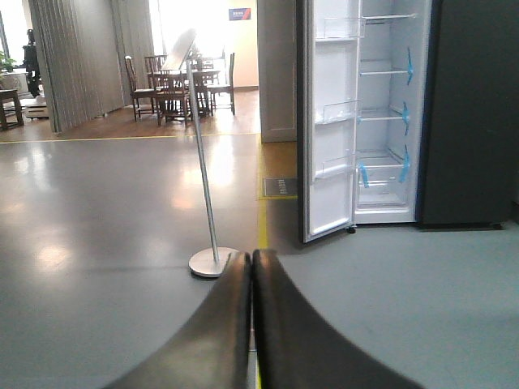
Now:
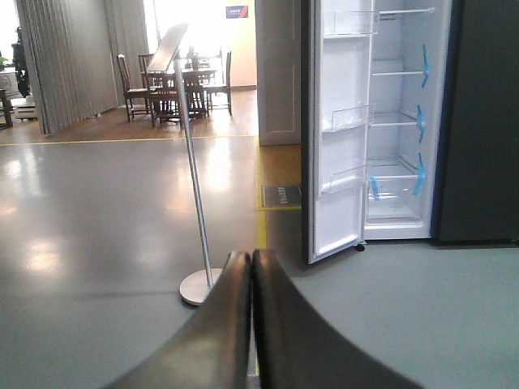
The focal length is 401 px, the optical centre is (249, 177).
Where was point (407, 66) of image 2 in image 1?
[395, 66]
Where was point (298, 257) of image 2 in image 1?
[295, 239]
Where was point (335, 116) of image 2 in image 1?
[326, 109]
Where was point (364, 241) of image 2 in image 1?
[355, 225]
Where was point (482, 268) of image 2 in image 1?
[460, 247]
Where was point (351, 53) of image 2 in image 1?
[341, 54]
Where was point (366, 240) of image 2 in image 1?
[357, 223]
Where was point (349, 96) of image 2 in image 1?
[340, 92]
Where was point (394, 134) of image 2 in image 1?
[383, 128]
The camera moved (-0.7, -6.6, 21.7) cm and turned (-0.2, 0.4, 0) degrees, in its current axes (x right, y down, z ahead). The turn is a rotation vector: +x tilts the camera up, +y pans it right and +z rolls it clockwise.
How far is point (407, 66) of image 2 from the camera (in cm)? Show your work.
In image 1: (395, 66)
Lens distortion: small
With the camera's turn undone = (395, 66) rotated by (0.2, -0.4, 0) degrees = (392, 65)
Parallax in x = 392 − 407 = -15 px
Pixels from centre = 392 − 249 = 143 px
Depth = (focal length × move right − pixels from centre × move ahead) ÷ parallax = (401 × (-0.7) − 143 × 21.7) ÷ (-15) = (-280.7 − 3103.1) ÷ (-15) = -3383.8 ÷ (-15) = 225.6 cm
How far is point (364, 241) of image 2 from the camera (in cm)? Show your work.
In image 1: (355, 225)
Lens distortion: small
With the camera's turn undone = (355, 225) rotated by (0.2, -0.4, 0) degrees = (352, 223)
Parallax in y = 223 − 241 = -18 px
Pixels from centre = 223 − 177 = 46 px
Depth = (focal length × move down − pixels from centre × move ahead) ÷ parallax = (401 × (-6.6) − 46 × 21.7) ÷ (-18) = (-2646.6 − 998.2) ÷ (-18) = -3644.8 ÷ (-18) = 202.5 cm
